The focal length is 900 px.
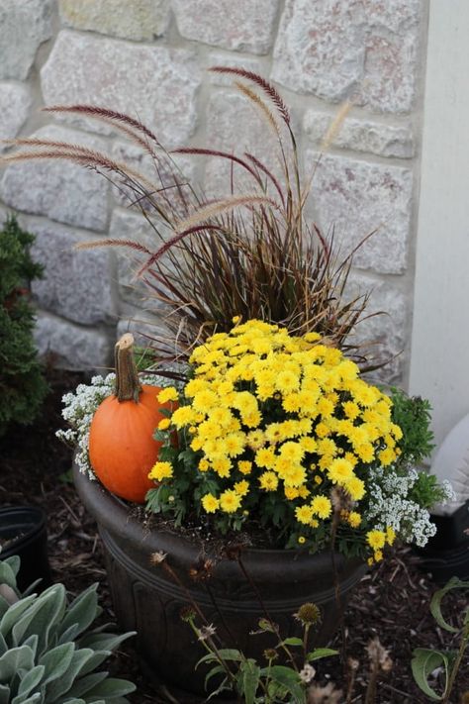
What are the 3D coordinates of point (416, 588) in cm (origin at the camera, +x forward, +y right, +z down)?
(270, 54, 71)

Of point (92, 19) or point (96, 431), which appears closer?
point (96, 431)

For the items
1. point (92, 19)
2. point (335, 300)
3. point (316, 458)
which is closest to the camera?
point (316, 458)

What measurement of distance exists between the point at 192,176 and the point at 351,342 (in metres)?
0.73

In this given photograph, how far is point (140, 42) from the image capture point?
9.36 feet

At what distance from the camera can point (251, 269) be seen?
226 centimetres

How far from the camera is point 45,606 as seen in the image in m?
1.99

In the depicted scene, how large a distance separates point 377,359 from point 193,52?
1094mm

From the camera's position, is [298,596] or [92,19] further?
[92,19]

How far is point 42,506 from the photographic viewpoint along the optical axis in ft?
9.80

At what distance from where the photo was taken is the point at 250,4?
2.60m

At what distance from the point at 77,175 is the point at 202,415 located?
1.53m

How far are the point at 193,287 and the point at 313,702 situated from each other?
1182 millimetres

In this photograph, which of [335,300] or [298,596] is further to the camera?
[335,300]

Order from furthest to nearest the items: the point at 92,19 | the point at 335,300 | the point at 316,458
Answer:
the point at 92,19 → the point at 335,300 → the point at 316,458

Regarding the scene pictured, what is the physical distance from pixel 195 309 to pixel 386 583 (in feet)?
3.38

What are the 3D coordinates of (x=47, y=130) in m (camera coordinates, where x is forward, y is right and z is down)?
(3.15, -0.65, -0.77)

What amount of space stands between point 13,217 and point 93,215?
11.0 inches

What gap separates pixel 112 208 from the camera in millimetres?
3113

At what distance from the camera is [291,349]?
78.4 inches

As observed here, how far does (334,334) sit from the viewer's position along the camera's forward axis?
2.24 meters

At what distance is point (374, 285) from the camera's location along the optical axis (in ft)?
8.80

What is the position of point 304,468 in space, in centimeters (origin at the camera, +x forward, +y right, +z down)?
(181, 14, 23)
